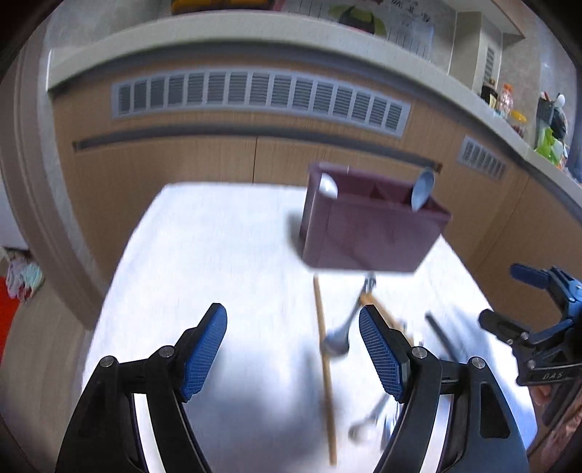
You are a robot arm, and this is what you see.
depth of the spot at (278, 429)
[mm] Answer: I'd estimate 134 millimetres.
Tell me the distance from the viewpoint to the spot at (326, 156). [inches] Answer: Around 16.3 inches.
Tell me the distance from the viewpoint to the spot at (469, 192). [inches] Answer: It's 19.7 inches away.
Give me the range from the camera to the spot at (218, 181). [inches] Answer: It's 16.5 inches away.
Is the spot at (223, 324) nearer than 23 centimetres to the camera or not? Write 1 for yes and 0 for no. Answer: 1
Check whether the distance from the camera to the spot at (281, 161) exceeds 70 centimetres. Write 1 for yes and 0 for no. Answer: 0
